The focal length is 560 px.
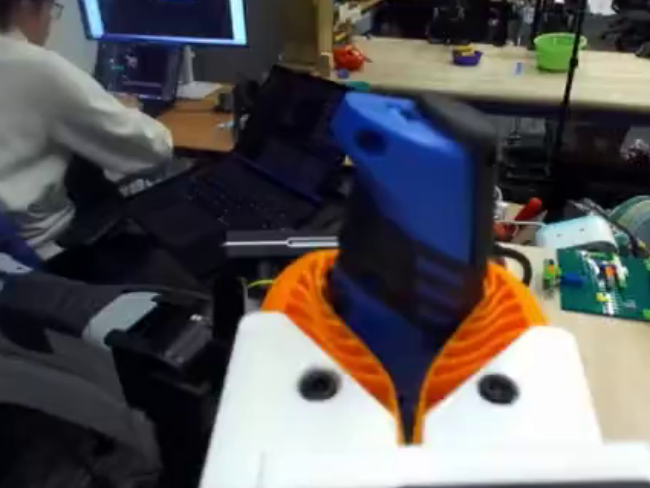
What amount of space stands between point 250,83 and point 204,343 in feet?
4.490

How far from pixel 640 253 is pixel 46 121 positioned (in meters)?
1.363

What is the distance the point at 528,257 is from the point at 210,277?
49.1 centimetres

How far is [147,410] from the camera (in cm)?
40.5

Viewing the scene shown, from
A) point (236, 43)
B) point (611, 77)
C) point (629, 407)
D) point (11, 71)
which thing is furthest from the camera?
point (611, 77)

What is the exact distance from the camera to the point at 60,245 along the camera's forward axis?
1.428m

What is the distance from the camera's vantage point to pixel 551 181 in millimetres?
2318

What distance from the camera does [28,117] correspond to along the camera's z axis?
56.01 inches

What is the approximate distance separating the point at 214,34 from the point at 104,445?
4.263 ft

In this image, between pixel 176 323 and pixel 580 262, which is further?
pixel 580 262

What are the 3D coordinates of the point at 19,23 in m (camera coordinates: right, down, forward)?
(-0.766, -0.558, 1.501)

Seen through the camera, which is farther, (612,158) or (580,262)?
(612,158)

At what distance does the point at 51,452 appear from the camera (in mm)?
1688

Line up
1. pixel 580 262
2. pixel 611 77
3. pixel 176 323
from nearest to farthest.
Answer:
1. pixel 176 323
2. pixel 580 262
3. pixel 611 77

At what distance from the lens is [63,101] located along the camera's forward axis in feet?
4.664

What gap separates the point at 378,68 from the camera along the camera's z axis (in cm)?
247.2

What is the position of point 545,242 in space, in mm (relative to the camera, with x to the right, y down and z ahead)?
(388, -3, 952)

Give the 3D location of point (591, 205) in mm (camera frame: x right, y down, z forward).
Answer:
(533, -77, 1070)

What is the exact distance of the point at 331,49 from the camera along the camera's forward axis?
7.997ft

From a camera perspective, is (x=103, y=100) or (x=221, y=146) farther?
(x=221, y=146)

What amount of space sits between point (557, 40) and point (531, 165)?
62.2 centimetres

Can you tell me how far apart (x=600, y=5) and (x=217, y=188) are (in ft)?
21.404

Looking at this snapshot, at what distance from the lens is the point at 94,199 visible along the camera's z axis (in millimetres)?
1628
